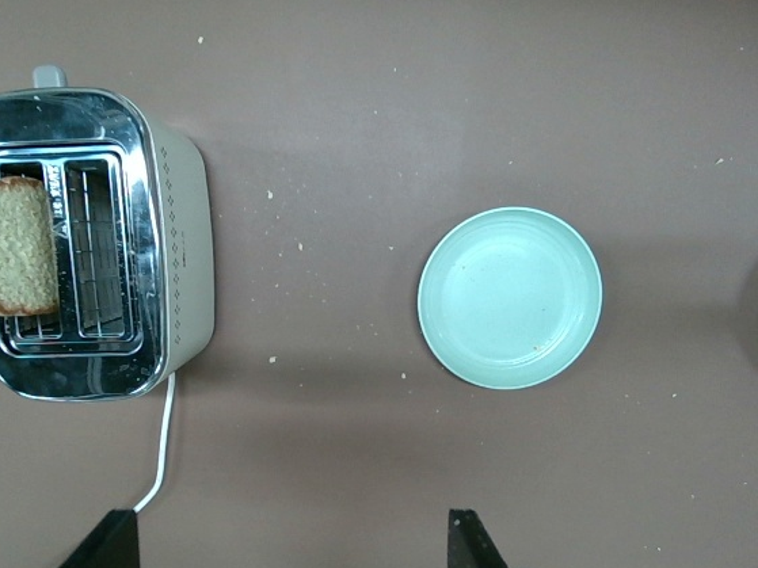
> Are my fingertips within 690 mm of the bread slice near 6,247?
Yep
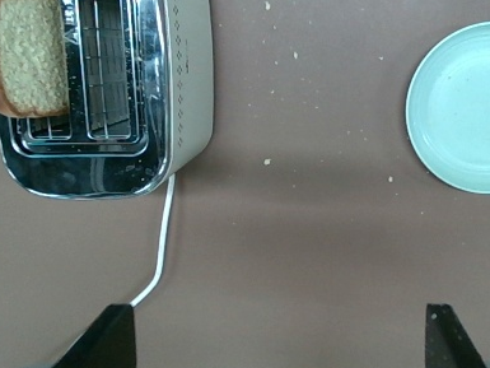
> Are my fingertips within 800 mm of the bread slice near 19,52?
Yep
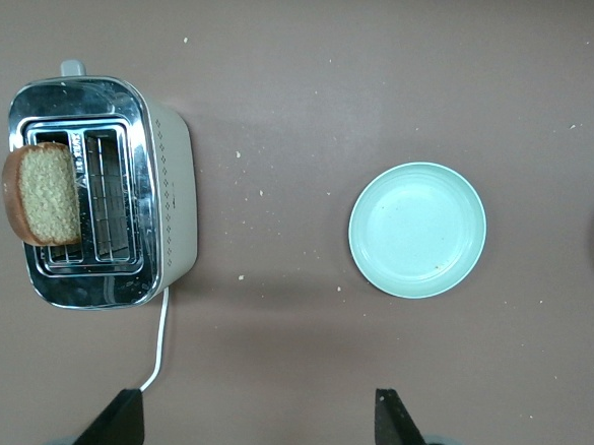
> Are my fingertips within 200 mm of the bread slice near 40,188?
Nope
